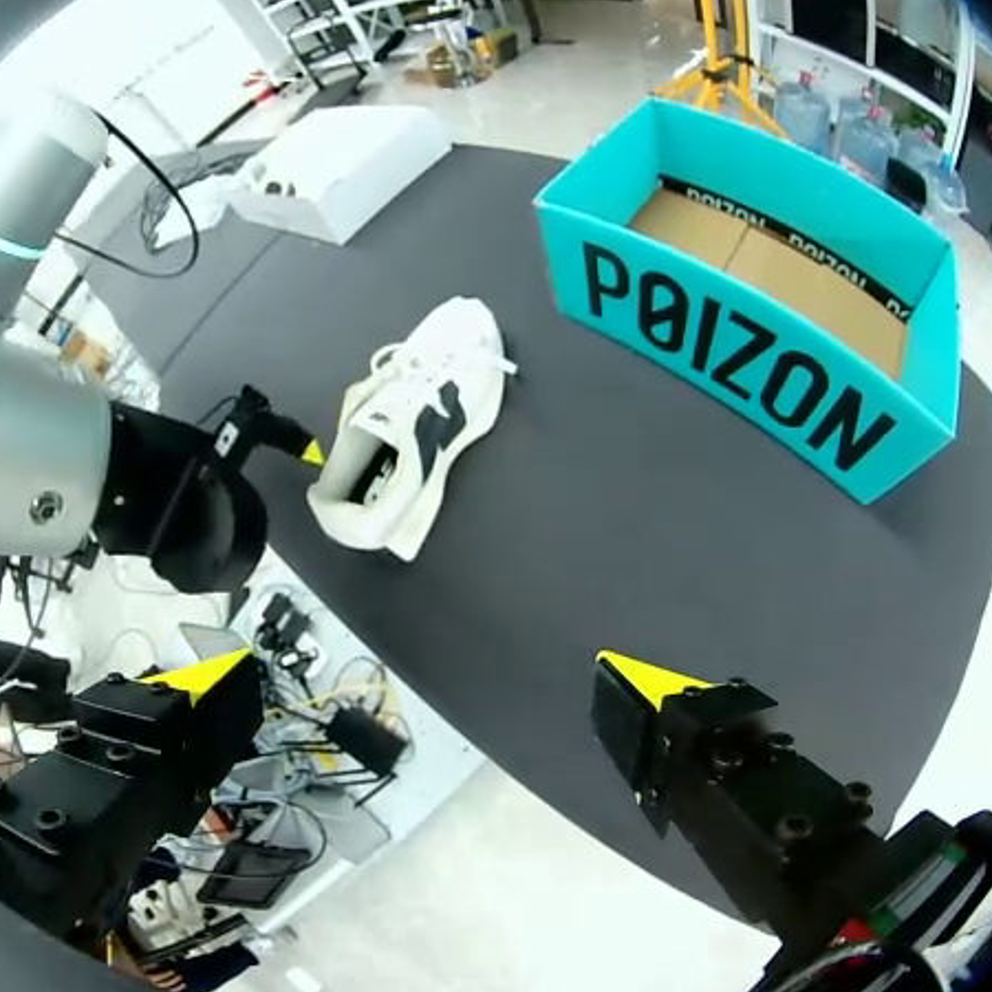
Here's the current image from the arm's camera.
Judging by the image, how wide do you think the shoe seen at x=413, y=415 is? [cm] ~12.4 cm.
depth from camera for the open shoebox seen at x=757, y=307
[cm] ~26.1 cm.
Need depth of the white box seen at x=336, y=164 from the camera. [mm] ~693 mm.
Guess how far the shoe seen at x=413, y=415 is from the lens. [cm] ~39.6 cm.
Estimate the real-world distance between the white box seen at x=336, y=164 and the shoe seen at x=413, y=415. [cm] ~63.9 cm.
